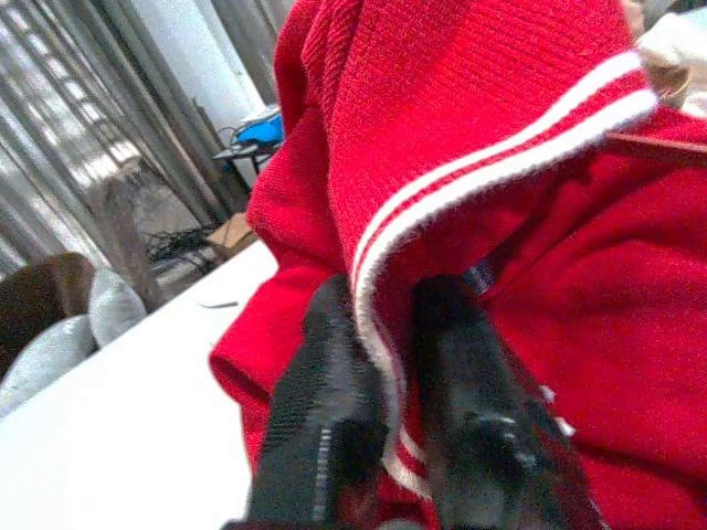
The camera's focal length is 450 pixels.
- Tell me how far into the scene the spot at 319,39 sits, measured from the camera. Round it. Say it as you would aloud.
- Nine centimetres.
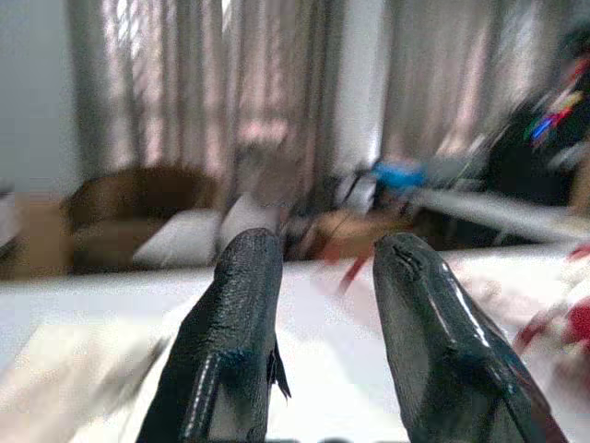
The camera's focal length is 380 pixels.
- Tell me how far into the scene the spot at 259,306 sits, measured from the camera. Round it. Say it as you would aloud.
- Seven centimetres.
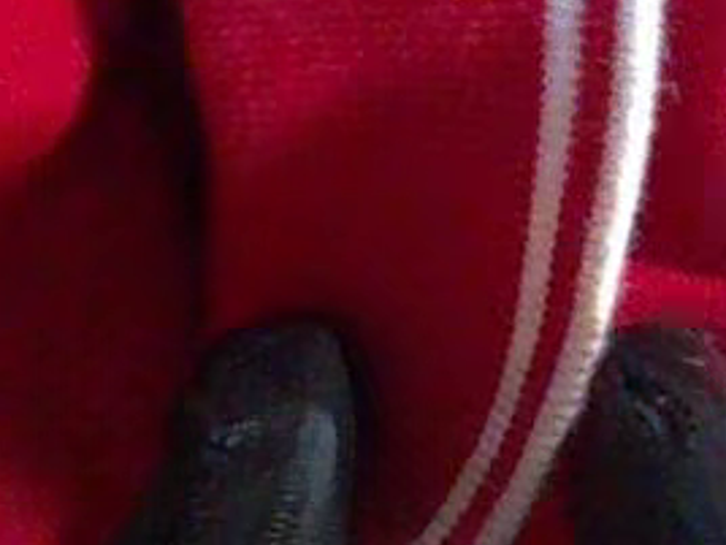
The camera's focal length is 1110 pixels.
- Tell me how far into the scene the spot at 112,20 sits, measured from the camera. Round it. Say it as you would aloud.
- Nine centimetres.
